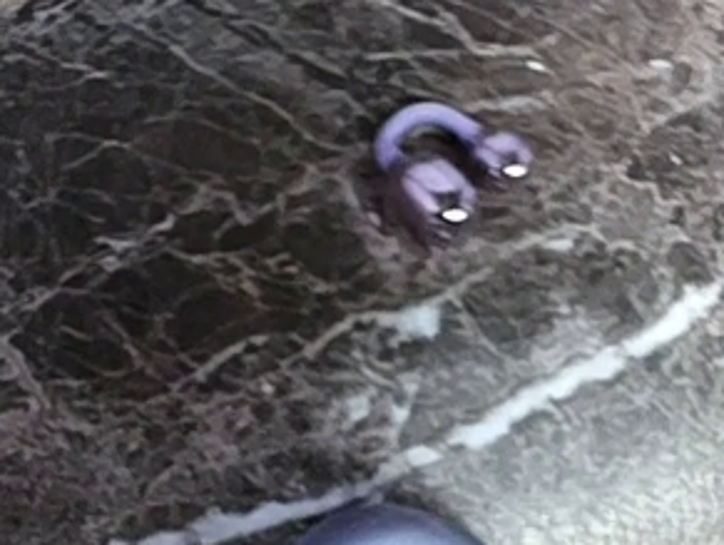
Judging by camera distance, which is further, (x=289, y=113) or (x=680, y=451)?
(x=680, y=451)

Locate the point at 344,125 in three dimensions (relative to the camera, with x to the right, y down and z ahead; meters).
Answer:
(-0.003, -0.026, 0.153)

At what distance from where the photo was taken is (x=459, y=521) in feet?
0.52

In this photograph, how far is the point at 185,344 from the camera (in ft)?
0.48

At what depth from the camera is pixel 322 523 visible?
14.3 cm

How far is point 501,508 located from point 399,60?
0.09 m

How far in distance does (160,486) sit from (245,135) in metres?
0.06

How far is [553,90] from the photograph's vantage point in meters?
0.16

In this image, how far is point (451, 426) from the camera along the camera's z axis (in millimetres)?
159

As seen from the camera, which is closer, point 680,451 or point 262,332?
point 262,332

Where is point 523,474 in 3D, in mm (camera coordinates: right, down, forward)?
(31, 40, 162)

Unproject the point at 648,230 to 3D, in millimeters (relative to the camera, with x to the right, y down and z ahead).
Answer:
(59, -8, 168)

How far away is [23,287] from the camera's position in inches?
5.50

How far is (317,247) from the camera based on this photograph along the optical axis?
0.499 feet

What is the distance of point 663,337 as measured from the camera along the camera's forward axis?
16.9cm

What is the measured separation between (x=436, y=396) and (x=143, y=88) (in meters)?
0.08

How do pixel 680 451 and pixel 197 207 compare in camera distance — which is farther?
pixel 680 451

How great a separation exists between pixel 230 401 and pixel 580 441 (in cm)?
7.0

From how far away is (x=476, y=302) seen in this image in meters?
0.16

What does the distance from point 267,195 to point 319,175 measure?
1.0cm
